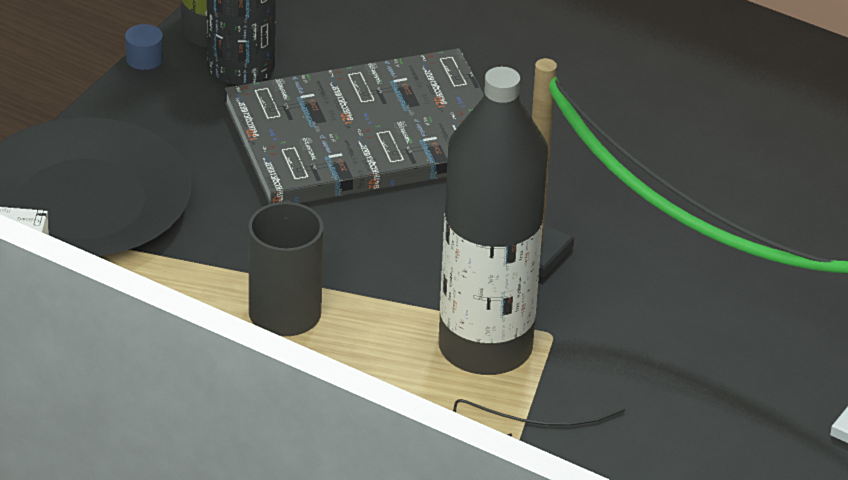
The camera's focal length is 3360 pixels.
<question>The bottle at x=492, y=232 vs pixel x=168, y=8: is the first one nearer the camera?
Options: No | Yes</question>
<answer>Yes</answer>
<question>Range to the plate at x=95, y=181?
Options: 513 cm | 810 cm | 326 cm | 207 cm</question>
<answer>326 cm</answer>
<question>Estimate the camera's range to the mug at x=285, y=268.
Options: 305 cm | 105 cm | 179 cm</question>
<answer>305 cm</answer>
<question>Along the viewing direction, how far away is the cap at x=144, y=46?
Options: 70 cm | 338 cm | 742 cm | 154 cm</question>
<answer>338 cm</answer>
